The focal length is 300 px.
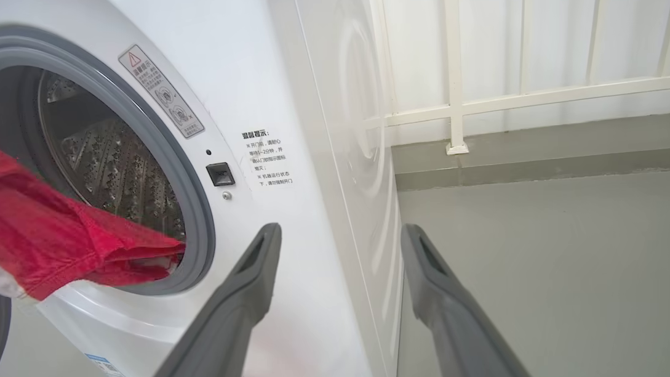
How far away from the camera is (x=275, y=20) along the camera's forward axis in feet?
0.614

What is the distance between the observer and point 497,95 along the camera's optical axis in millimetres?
1018

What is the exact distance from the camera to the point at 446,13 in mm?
876

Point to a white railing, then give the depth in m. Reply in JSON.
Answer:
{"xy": [454, 110], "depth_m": 0.977}

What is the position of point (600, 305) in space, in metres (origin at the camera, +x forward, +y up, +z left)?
(0.565, -0.219, -0.498)

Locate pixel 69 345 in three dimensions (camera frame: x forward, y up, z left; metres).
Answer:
(0.742, -0.405, 0.686)

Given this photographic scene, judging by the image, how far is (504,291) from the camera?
2.098 ft

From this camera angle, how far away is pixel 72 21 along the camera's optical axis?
0.737ft

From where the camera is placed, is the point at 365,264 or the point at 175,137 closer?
the point at 175,137

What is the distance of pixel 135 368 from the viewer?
0.525 meters

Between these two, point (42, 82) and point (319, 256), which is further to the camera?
point (42, 82)

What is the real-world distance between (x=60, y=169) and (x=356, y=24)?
48.8 cm

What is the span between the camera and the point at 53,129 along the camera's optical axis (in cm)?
42.7

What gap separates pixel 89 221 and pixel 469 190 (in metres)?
0.967

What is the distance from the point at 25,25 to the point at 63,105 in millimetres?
253

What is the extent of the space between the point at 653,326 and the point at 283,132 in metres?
0.710

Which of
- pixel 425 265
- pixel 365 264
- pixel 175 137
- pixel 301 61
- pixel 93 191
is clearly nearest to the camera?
pixel 425 265

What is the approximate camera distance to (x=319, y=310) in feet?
1.029
